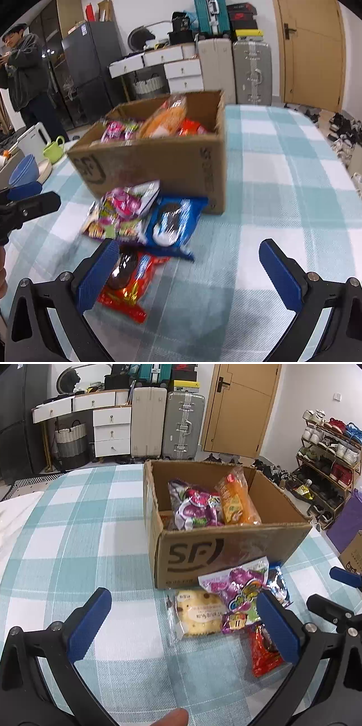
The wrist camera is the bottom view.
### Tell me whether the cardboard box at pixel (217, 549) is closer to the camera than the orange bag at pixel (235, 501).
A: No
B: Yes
B

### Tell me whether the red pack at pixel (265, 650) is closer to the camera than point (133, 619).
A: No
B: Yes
B

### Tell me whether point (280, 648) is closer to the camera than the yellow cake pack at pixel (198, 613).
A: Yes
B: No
A

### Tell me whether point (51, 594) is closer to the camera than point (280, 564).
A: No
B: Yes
B

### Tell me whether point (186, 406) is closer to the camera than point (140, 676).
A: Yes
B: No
B

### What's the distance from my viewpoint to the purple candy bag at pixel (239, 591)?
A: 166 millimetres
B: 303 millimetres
A

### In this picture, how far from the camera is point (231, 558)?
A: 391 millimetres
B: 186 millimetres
B

